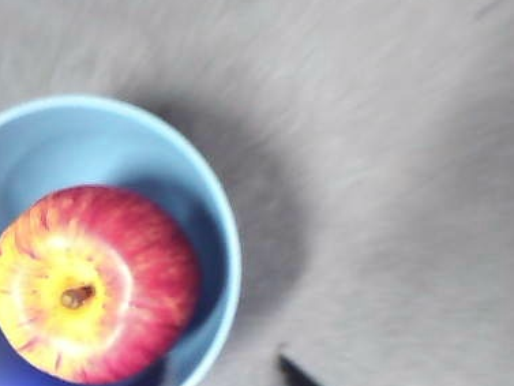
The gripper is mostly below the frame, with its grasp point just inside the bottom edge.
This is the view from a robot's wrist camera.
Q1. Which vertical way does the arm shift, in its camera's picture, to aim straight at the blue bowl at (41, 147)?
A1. Up

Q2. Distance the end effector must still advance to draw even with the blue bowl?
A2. 133 mm

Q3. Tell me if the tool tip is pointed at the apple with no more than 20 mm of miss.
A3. No

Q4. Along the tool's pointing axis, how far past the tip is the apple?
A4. 80 mm

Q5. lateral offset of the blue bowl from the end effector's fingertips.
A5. Left: 75 mm

